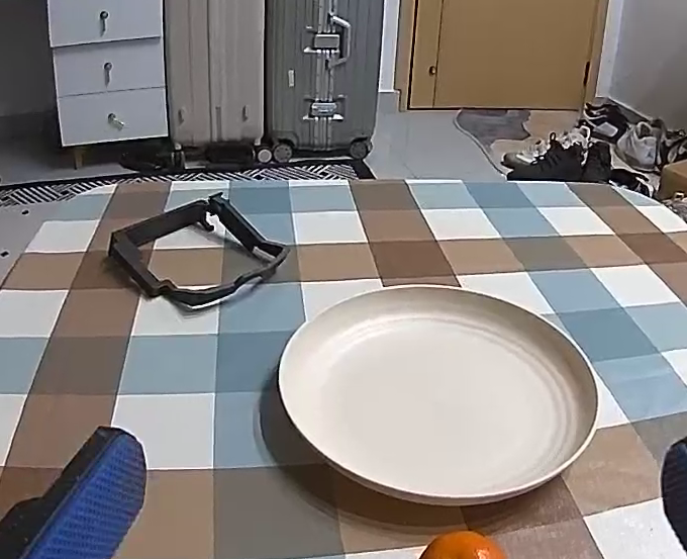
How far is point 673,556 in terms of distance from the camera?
31.9 centimetres

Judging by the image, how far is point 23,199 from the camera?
1.995 metres

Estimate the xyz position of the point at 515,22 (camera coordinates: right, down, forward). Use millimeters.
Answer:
(824, -1254, 2767)

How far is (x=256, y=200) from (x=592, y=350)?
42.9cm

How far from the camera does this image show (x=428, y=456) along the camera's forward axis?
0.401m

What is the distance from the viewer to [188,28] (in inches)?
76.57

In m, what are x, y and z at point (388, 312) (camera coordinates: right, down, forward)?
(0.037, 0.028, 0.518)

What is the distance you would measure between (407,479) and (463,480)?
0.036 meters

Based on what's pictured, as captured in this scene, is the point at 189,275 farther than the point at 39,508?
Yes

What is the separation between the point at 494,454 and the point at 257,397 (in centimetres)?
17.5

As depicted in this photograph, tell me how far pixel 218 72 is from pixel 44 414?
1833 millimetres

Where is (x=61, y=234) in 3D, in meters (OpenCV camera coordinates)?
(-0.323, -0.049, 0.656)

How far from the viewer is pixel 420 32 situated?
2.733 metres

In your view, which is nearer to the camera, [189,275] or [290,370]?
[290,370]

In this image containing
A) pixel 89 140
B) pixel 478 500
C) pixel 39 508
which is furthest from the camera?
pixel 89 140

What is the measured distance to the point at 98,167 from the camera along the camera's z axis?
2225 mm

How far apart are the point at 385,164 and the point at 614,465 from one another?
1.992m

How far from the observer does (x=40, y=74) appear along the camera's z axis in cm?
244.1

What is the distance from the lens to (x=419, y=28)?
107.04 inches

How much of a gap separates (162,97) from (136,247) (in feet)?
5.257

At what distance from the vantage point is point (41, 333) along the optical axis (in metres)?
0.501

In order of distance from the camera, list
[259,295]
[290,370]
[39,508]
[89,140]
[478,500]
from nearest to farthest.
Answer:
[39,508] → [478,500] → [290,370] → [259,295] → [89,140]

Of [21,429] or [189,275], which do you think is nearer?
[21,429]
